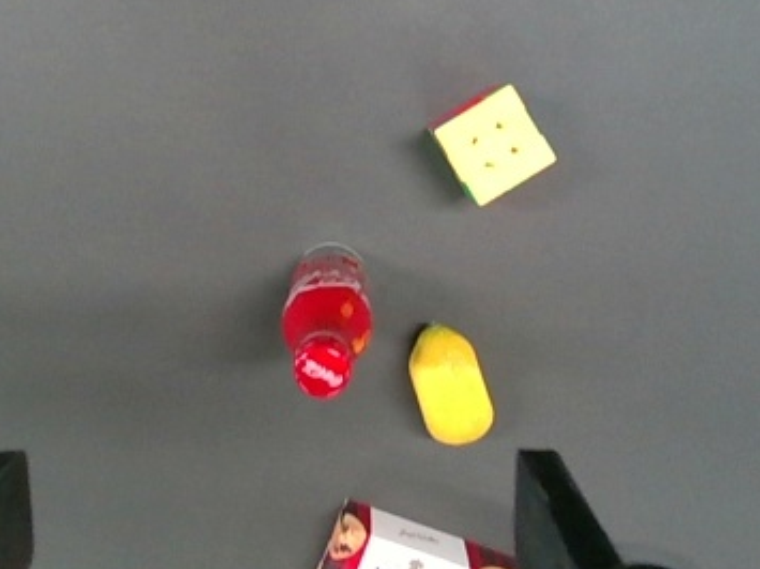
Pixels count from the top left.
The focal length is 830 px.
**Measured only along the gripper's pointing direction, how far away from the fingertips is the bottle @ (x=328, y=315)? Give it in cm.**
28.8 cm.

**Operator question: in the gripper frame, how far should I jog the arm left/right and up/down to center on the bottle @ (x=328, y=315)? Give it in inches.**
0.6 in to the right and 2.2 in down.

